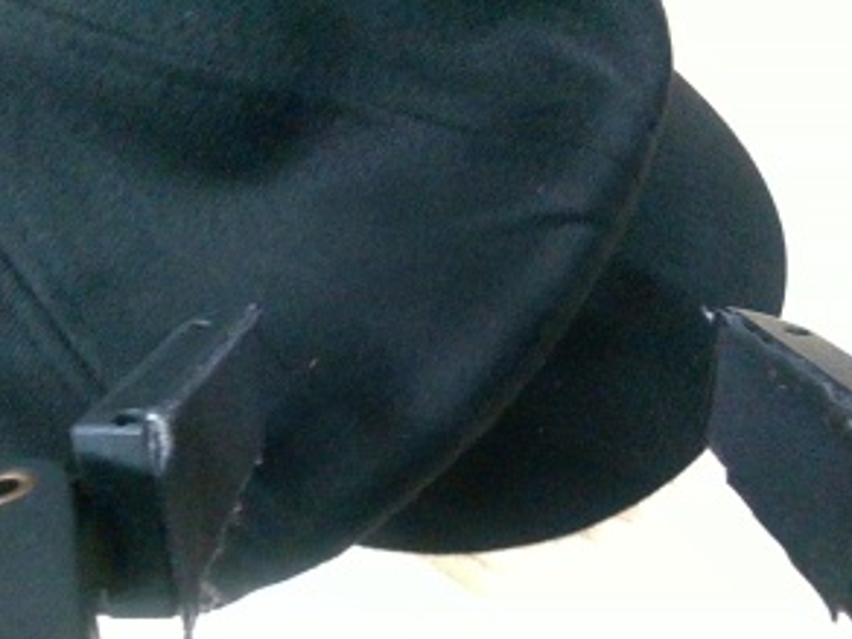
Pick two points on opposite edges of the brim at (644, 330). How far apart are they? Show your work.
Physical size ≈ 12.6 cm
Edge pixels: (500, 547), (754, 166)
Size in pixels = √((754 - 500)² + (547 - 166)²) = 458 px
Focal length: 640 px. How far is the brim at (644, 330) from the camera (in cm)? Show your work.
Distance = focal length · physical size / size in pixels = 640 · 12.6 / 458 = 17.6 cm
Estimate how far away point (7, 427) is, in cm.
14.4
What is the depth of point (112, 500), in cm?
6.7
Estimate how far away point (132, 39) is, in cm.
13.6
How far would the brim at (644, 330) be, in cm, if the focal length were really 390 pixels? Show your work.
Distance = focal length · physical size / size in pixels = 390 · 12.6 / 458 = 10.7 cm
